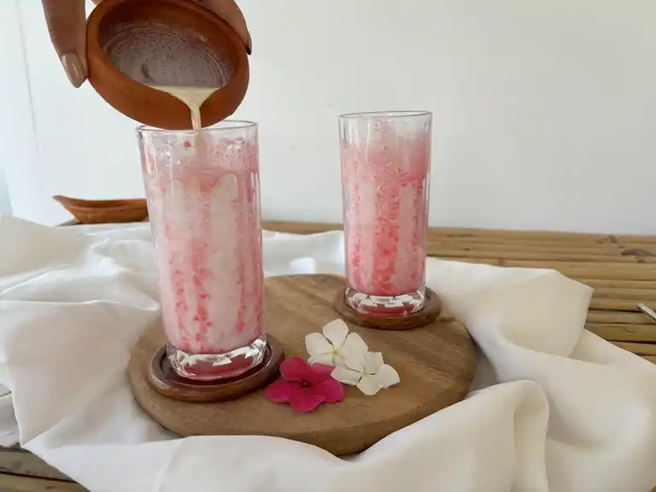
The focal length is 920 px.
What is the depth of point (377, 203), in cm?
62.3
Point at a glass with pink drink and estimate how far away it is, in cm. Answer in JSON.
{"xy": [207, 247], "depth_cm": 53.2}
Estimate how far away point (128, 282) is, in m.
0.689
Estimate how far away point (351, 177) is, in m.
0.631
